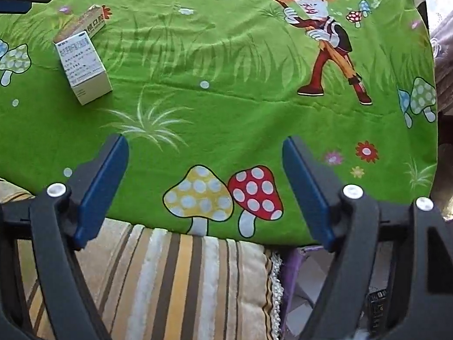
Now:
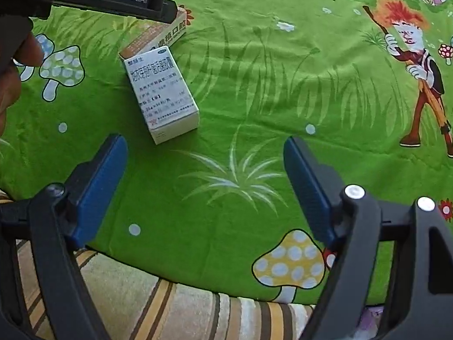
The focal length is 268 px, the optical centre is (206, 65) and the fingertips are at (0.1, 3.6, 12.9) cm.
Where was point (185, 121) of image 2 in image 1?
[97, 80]
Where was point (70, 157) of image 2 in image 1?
[21, 122]
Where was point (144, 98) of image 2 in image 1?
[68, 66]
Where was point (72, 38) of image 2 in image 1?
[21, 39]
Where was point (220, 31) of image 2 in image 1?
[132, 21]
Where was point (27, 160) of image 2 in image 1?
out of view
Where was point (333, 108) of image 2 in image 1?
[227, 68]
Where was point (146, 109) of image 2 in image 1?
[69, 74]
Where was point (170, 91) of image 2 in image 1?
[86, 60]
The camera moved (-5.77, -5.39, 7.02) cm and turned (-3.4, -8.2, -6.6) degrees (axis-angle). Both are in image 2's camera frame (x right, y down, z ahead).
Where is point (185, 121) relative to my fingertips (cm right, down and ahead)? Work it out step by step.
In image 1: (97, 80)
Lens distortion: small
Without the rotation = (97, 80) rotated by (3.4, 8.2, 6.6) degrees = (139, 54)
Disparity in y = 54 - 121 = -67 px
Pixels from centre = 54 - 65 = -11 px
Depth = (focal length × move down - pixels from centre × move ahead) / disparity = (268 × (-5.39) - (-11) × 7.02) / (-67) = (-1444.52 - (-77.22)) / (-67) = -1367.3 / (-67) = 20.4 cm
Right of the camera = (x - centre x) × depth / focal length = (185 - 206) × 20.4 / 268 = -1.6 cm
Down from the camera = (y - centre y) × depth / focal length = (121 - 65) × 20.4 / 268 = 4.3 cm
Offset = (right, down, depth) - fingertips = (-1.6, 4.3, 20.4) - (0.1, 3.6, 12.9) = (-1.7, 0.7, 7.5) cm
Between the fingers? no
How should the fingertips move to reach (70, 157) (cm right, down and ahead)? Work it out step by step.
In image 1: (21, 122)
Lens distortion: large, but it mostly cancels out here
Without the rotation = (21, 122) rotated by (3.4, 8.2, 6.6) degrees = (70, 84)
Disparity in y = 84 - 157 = -73 px
Pixels from centre = 84 - 65 = 19 px
Depth = (focal length × move down - pixels from centre × move ahead) / disparity = (268 × (-5.39) - 19 × 7.02) / (-73) = (-1444.52 - 133.38) / (-73) = -1577.9 / (-73) = 21.6 cm
Right of the camera ≈ -12.7 cm
Down from the camera ≈ 8.5 cm
Offset = (right, down, depth) - fingertips = (-12.7, 8.5, 21.6) - (0.1, 3.6, 12.9) = (-12.8, 4.9, 8.7) cm
Between the fingers? no
